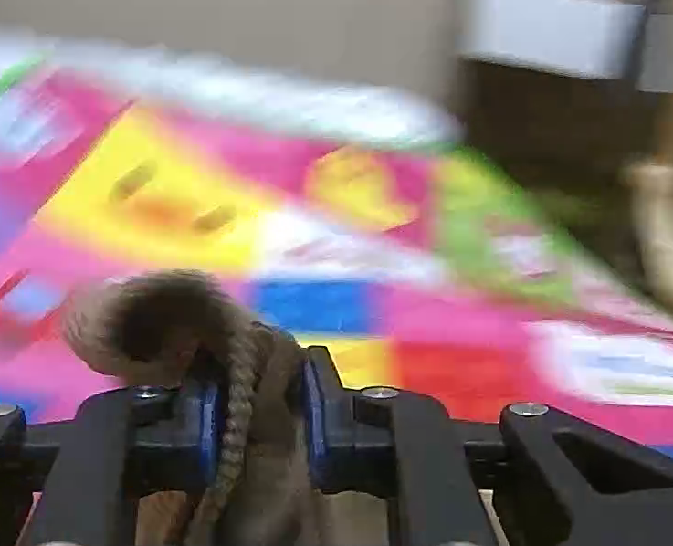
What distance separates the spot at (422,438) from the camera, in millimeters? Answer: 88 mm
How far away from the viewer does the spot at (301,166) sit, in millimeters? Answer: 724 mm
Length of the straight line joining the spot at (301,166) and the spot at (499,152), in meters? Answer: 0.949 m
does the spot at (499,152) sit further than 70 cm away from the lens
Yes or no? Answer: yes
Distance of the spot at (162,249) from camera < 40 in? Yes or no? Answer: yes
